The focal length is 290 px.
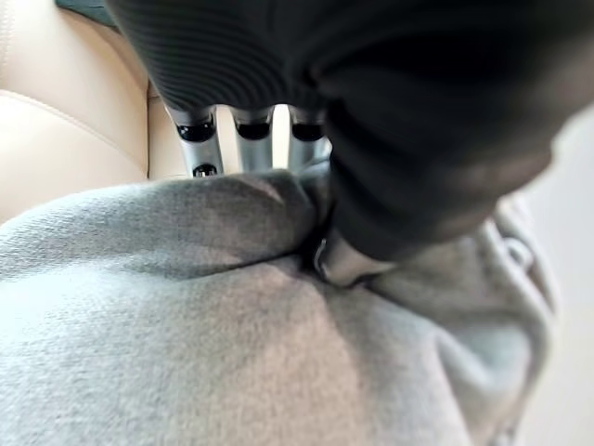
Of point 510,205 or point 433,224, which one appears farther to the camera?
point 510,205

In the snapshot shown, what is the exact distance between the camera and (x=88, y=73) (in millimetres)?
471

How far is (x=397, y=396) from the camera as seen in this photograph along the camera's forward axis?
8.4cm

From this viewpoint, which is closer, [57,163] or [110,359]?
[110,359]

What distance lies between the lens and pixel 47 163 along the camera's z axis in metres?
0.39

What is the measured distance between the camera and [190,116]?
102 mm

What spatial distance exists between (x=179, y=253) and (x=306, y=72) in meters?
0.06

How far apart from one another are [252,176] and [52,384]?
72mm

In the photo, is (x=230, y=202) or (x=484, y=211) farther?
(x=230, y=202)

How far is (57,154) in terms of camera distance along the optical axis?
1.344 feet

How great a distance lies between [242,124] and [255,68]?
0.192 ft

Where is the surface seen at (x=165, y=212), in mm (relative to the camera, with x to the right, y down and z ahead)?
(-39, -8, 83)

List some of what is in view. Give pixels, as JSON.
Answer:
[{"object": "grey cloth", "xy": [232, 326]}]

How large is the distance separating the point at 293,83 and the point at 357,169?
0.03m

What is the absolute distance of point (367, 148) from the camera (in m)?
0.06

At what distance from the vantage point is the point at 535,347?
87 millimetres

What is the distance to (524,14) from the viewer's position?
0.04m

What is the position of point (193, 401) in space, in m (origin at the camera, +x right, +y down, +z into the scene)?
(-0.027, 0.040, 0.072)
